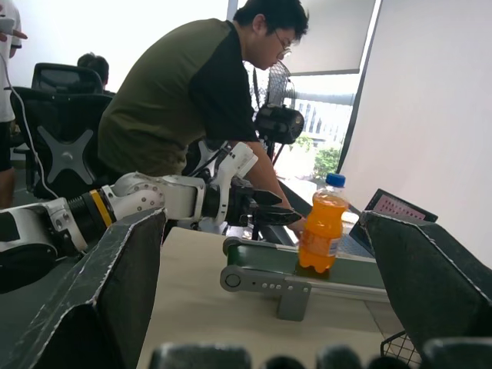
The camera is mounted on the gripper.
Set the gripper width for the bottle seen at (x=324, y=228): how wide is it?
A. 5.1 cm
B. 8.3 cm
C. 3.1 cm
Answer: A.
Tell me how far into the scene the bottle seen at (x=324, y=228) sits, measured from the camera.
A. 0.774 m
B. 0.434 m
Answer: B.
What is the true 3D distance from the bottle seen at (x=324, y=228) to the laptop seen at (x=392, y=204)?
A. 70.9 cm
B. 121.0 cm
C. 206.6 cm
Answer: A.
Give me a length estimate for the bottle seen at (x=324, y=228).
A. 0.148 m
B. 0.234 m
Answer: A.
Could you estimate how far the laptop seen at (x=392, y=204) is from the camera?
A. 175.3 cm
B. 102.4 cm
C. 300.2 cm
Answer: B.
